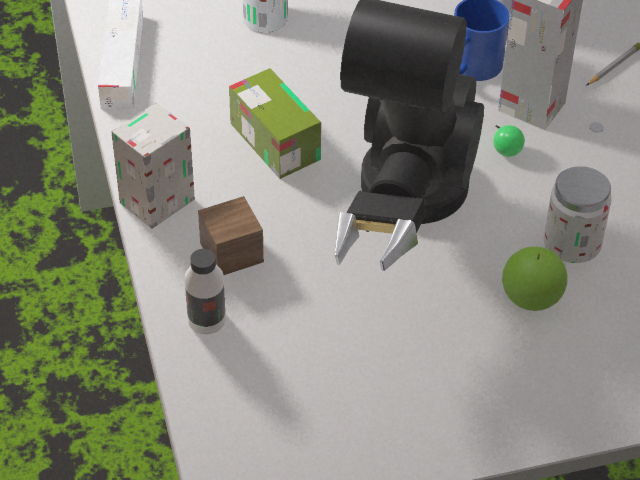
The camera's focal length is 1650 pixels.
1. Between the cube at [232, 235] and the spot at pixel [597, 1], which is nearer the lens? Answer in JSON.
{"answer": "cube at [232, 235]"}
2. Along the optical axis, what's the offset from the spot at pixel [358, 82] to the box at [275, 123] in meters? Answer in JSON.
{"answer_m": 0.32}
3. How much deeper does the spot at pixel [134, 349] sit in the image than the spot at pixel [296, 166] in meters? Answer in JSON.
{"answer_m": 0.68}
4. The jar at [578, 214] and the spot at pixel [0, 137]: which one is nearer to the camera? Answer in JSON.
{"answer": "jar at [578, 214]"}
5. How far back from the lens is the mug at [483, 37] in meters? Answer in JSON.
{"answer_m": 2.28}
6. For this image, determine the depth of the spot at pixel [125, 280]. (Unit: meters) Answer in JSON.
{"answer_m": 3.00}
7. What's the depth to the spot at pixel [186, 266] in meters? Answer in JSON.
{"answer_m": 2.11}
